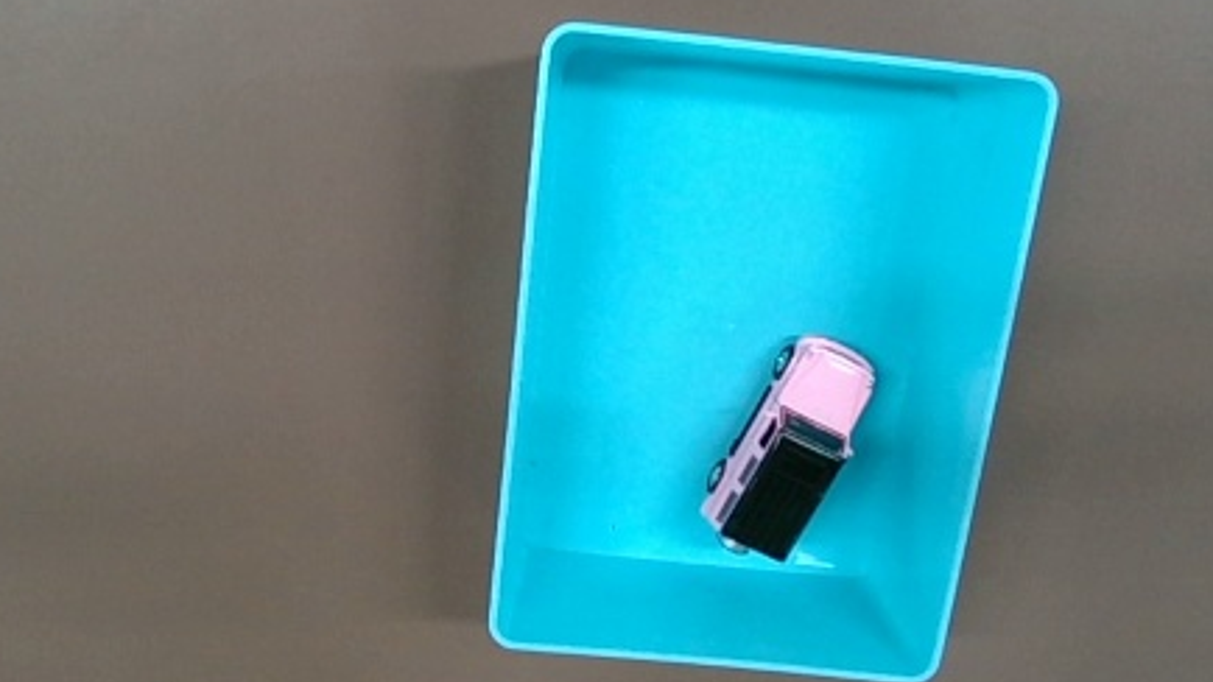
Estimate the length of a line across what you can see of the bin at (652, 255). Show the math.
Actual size ≈ 26.2 cm
Edge pixels: (514, 333), (1001, 382)
Size in pixels = √((1001 − 514)² + (382 − 333)²) = 489 px
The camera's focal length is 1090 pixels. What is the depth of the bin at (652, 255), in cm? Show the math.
Depth = focal length × actual size ÷ size in pixels = 1090 × 26.2 ÷ 489 = 58.4 cm
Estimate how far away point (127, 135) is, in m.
0.601
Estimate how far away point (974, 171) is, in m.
0.548
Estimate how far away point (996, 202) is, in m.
0.528
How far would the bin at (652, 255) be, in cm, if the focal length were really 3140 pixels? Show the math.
Depth = focal length × actual size ÷ size in pixels = 3140 × 26.2 ÷ 489 = 168.2 cm
